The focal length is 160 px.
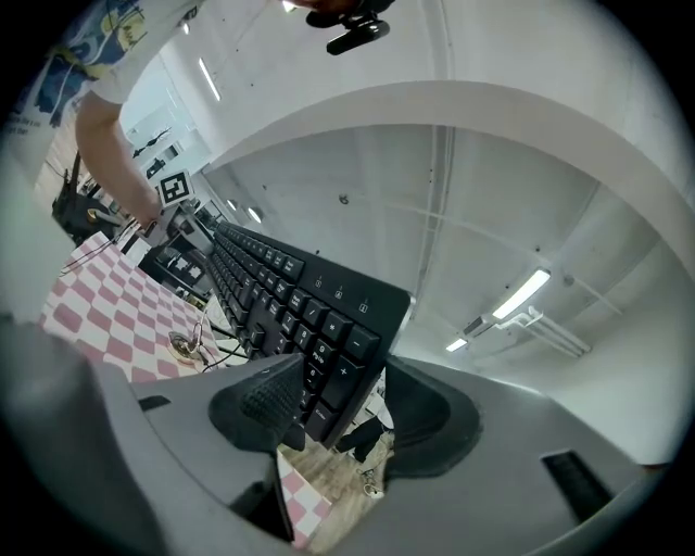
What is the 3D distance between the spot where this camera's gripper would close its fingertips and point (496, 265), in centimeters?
314.4

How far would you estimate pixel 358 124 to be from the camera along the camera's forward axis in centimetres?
79.5

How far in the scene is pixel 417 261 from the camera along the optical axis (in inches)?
135.90

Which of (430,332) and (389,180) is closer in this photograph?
(389,180)

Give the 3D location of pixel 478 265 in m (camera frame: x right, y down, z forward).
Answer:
(2.303, -0.192, 2.379)

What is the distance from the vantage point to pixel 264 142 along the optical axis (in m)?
1.467

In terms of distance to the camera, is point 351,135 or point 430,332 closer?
point 351,135

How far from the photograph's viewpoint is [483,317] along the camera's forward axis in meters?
2.286

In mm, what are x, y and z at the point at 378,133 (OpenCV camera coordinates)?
(482, -2050, 1885)

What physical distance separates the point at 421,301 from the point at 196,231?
5.020m

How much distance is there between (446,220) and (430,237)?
1.547 feet

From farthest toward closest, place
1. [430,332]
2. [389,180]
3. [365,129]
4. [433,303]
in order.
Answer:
[430,332] > [433,303] > [389,180] > [365,129]

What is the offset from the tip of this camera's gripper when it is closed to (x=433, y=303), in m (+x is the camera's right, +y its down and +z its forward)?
(2.466, 0.690, 4.079)

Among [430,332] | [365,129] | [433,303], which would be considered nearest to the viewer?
[365,129]

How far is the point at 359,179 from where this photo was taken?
9.321 feet

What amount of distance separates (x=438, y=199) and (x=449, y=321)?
373.4cm

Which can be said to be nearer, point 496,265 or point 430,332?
point 496,265

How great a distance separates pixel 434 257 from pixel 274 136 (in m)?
3.164

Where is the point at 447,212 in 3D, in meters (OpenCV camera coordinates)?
(1.522, -0.949, 2.105)

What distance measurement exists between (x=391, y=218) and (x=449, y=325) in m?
3.680

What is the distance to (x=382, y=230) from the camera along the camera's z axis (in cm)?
349.1

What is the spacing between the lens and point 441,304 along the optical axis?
398.6 cm

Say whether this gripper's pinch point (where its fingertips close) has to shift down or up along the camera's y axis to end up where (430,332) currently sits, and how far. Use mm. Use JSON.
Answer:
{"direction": "down", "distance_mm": 2034}

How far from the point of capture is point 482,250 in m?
2.126

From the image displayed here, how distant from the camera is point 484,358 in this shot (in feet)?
12.148

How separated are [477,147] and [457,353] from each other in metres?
6.007
